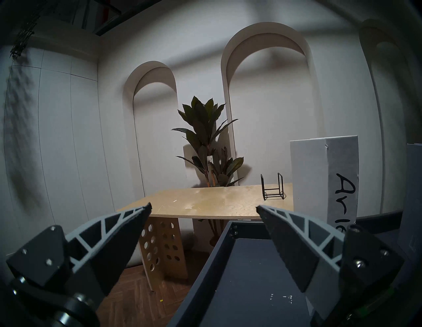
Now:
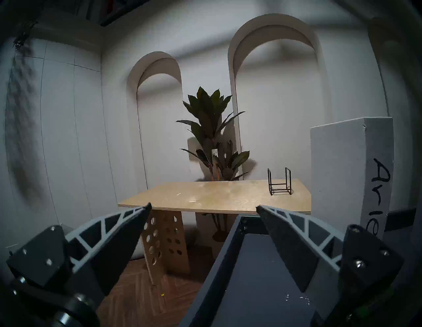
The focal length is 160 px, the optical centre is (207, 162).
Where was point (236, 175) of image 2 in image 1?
[231, 181]
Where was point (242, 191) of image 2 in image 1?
[237, 196]
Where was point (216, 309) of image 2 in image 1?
[206, 307]
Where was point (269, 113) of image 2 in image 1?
[262, 120]
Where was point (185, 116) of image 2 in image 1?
[181, 124]
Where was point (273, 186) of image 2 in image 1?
[266, 192]
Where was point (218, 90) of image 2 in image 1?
[211, 99]
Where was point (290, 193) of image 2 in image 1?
[283, 198]
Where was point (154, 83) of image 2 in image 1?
[149, 91]
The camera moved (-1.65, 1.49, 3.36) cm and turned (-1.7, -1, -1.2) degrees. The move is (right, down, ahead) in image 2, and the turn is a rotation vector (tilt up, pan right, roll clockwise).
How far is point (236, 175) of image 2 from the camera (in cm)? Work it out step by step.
Match in image 1: (231, 181)
Lens distortion: small
Corrected for the turn = (231, 181) rotated by (1.7, 1, 1.2) degrees = (233, 177)
Shift in x = 233 - 236 = -3 px, too small to triangulate
Depth ~ 149.6 cm
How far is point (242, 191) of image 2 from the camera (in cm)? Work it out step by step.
Match in image 1: (237, 196)
Lens distortion: small
Corrected for the turn = (237, 196) rotated by (1.7, 1, 1.2) degrees = (239, 192)
Shift in x = 239 - 242 = -3 px, too small to triangulate
Depth ~ 106.3 cm
